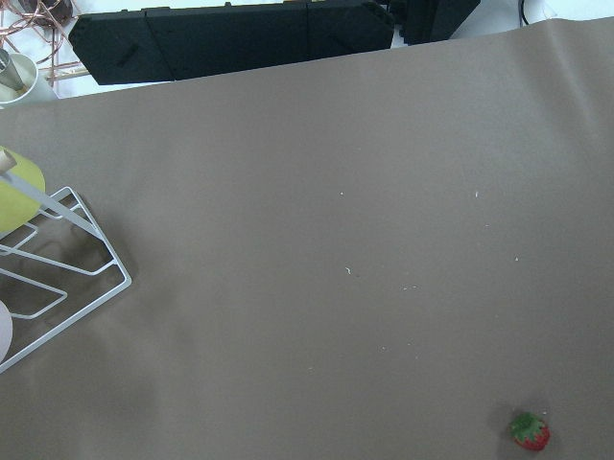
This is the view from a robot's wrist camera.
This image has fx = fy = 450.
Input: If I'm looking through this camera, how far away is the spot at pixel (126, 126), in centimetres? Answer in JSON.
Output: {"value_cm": 51.9}
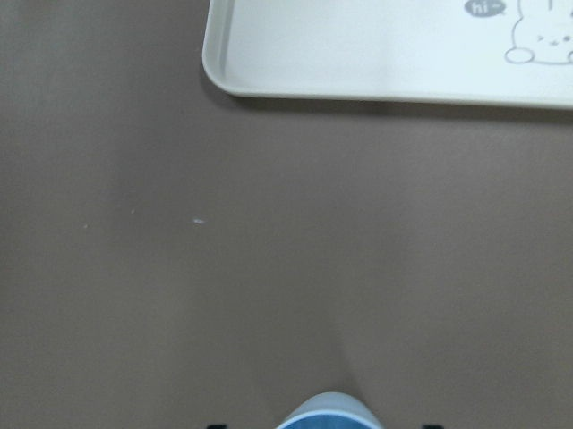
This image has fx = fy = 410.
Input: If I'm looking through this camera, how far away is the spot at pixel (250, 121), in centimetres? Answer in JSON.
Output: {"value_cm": 30.8}
